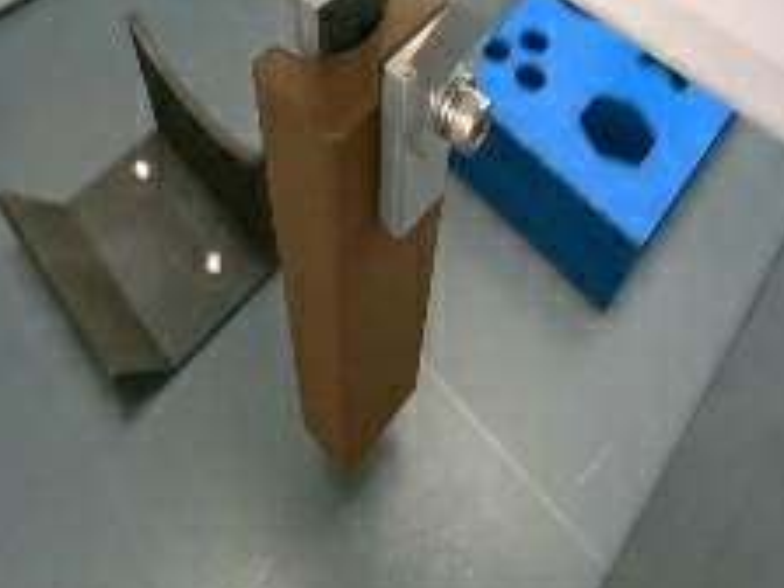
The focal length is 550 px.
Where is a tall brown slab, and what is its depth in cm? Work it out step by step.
Location: (355, 292)
Endpoints: (337, 463), (351, 50)
Size in the image = sqrt((351 - 337)^2 + (463 - 50)^2) = 413 px
True size ≈ 13.6 cm
Distance from the camera = focal length * true size / size in the image = 550 * 13.6 / 413 = 18.1 cm
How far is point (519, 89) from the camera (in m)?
0.324
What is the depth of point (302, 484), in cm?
27.4
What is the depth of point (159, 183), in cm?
34.6
